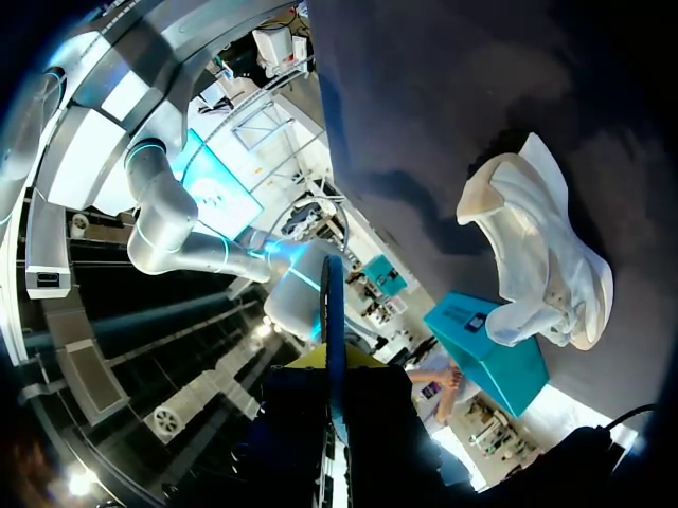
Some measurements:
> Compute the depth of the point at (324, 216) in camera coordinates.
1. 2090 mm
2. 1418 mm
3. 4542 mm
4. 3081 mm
3.
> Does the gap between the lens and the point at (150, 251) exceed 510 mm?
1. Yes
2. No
2.
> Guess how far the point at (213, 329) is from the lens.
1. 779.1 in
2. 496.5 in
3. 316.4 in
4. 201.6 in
4.
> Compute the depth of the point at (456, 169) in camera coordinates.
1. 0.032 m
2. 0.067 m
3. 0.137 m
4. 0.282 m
4.
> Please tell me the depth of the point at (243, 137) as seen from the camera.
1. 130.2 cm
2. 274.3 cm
2.
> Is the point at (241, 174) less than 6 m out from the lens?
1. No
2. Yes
2.
